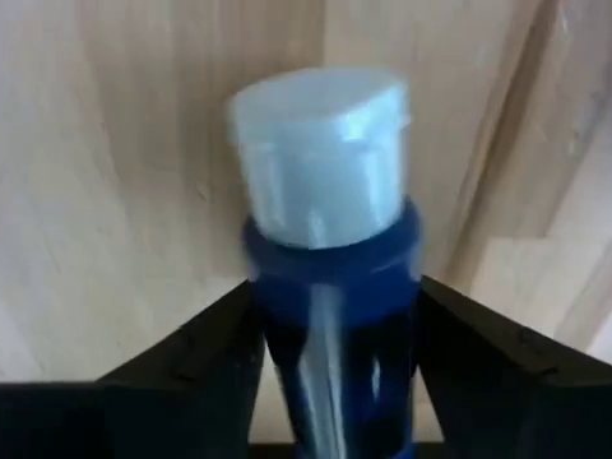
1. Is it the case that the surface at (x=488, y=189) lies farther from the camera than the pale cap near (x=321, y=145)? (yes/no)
Yes
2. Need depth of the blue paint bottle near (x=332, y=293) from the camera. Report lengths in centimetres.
7.3
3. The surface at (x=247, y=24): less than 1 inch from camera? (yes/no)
No
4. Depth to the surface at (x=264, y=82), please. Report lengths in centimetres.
7.6
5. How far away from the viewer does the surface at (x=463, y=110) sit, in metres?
0.083
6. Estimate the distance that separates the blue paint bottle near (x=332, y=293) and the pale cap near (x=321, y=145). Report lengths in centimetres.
2.6
